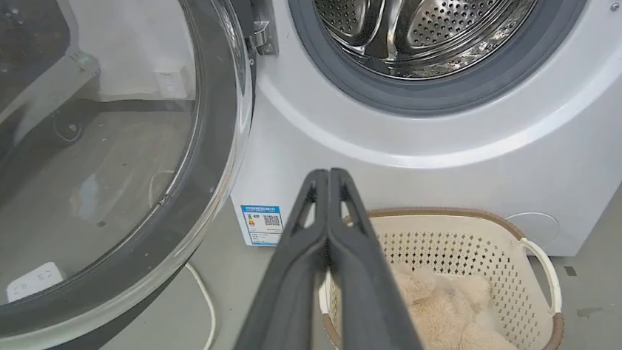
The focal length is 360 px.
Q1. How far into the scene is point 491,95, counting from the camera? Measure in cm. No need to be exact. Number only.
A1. 46

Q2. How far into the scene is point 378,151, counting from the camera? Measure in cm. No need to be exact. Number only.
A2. 54

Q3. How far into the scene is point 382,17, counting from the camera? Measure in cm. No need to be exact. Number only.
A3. 77

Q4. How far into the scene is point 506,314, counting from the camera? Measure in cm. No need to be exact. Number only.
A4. 55

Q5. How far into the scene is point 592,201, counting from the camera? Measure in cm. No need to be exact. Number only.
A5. 52

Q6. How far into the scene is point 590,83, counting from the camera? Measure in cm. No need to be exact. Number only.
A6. 42

